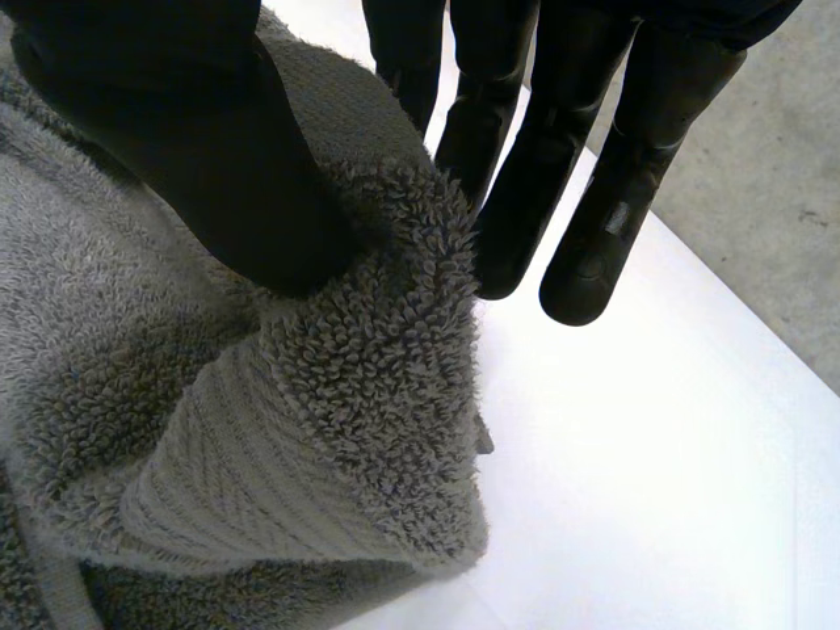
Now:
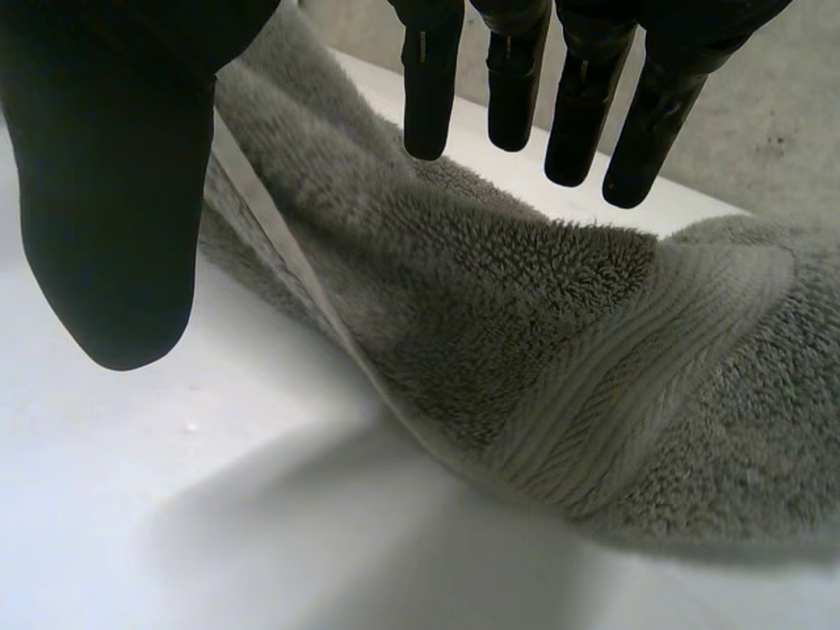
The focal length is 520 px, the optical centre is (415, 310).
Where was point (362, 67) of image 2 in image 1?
out of view
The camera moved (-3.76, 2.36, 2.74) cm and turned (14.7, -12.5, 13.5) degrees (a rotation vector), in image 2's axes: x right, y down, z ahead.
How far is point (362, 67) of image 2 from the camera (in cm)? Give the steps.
In image 1: out of view, so can't triangulate
Estimated depth ~ 81.5 cm
